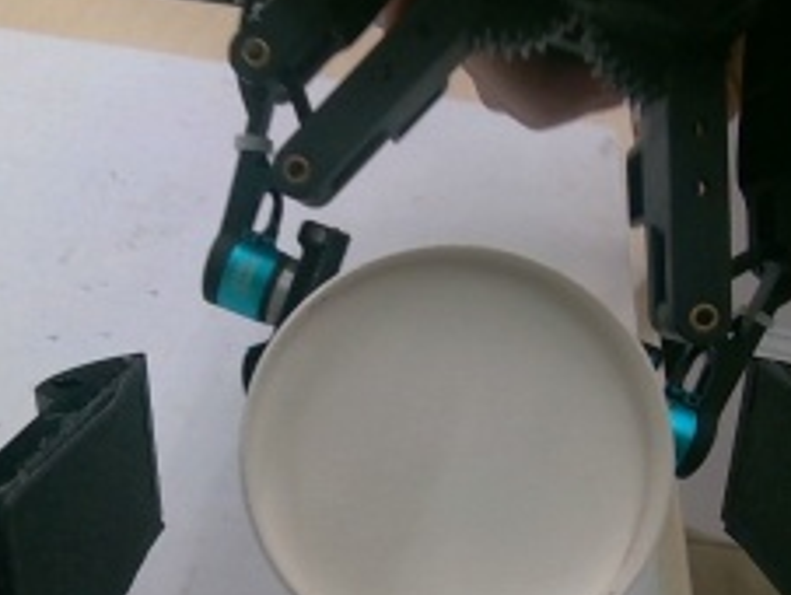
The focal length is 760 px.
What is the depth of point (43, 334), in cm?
28.6
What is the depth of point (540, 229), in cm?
35.7
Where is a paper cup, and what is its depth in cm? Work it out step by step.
Location: (460, 446)
Edges: (243, 460), (670, 460)
Apparent size = 670 - 243 = 427 px
Actual size ≈ 5.0 cm
Depth = focal length · actual size / apparent size = 760 · 5.0 / 427 = 8.9 cm
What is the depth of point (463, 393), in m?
0.090
